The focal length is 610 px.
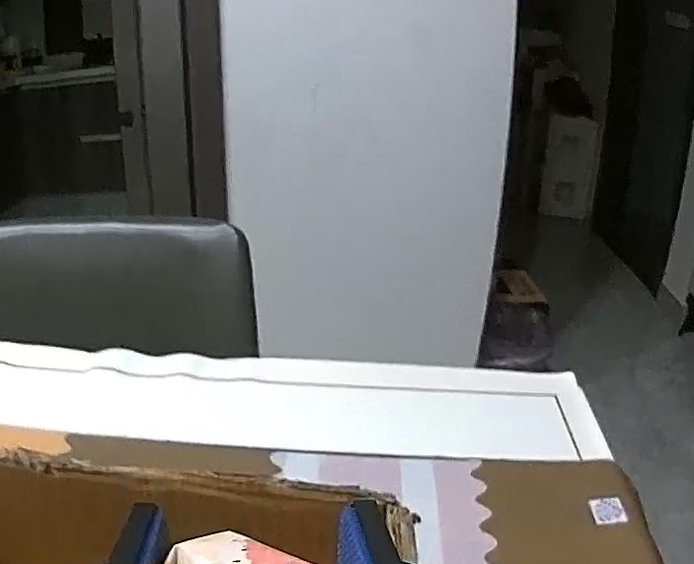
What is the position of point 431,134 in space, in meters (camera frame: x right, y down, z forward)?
(0.181, -0.306, 1.241)

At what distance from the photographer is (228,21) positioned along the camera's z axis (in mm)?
1135

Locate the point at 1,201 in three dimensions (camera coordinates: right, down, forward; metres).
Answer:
(-1.990, -0.520, 3.140)

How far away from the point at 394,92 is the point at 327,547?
110.2 cm

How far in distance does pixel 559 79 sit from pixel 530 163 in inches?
21.11

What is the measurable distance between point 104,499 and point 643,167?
3.061m

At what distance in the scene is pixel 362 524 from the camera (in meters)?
0.102

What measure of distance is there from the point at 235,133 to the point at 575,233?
2.475 m

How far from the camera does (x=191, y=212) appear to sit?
1.400 meters

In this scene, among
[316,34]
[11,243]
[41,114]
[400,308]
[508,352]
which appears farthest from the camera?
[41,114]

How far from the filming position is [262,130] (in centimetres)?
123.3

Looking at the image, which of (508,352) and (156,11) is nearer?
(156,11)

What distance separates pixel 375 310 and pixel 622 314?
4.730ft

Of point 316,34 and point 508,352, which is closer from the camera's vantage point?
point 316,34

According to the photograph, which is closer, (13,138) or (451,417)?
(451,417)

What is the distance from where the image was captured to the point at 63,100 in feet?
9.950

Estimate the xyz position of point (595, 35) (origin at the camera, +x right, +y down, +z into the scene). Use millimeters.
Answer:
(1468, -1440, 3124)

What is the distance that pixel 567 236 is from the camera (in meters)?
3.142

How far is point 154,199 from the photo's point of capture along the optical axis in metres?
1.516

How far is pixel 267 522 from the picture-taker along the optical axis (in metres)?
0.216

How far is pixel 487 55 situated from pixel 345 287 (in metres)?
0.604

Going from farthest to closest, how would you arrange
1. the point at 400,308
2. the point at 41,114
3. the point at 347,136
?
the point at 41,114 → the point at 400,308 → the point at 347,136

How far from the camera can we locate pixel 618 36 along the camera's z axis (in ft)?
9.255
